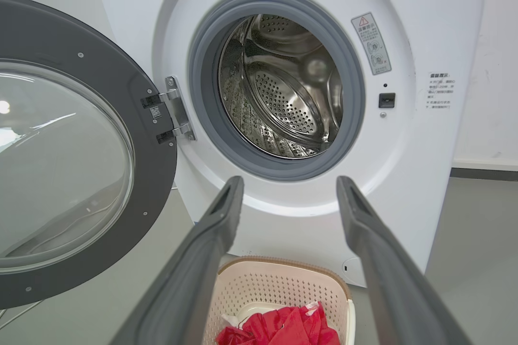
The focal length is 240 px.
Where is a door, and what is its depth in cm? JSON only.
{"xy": [158, 158], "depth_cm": 48.6}
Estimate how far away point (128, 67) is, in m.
0.414
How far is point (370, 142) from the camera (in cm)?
40.4
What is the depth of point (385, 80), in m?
0.347
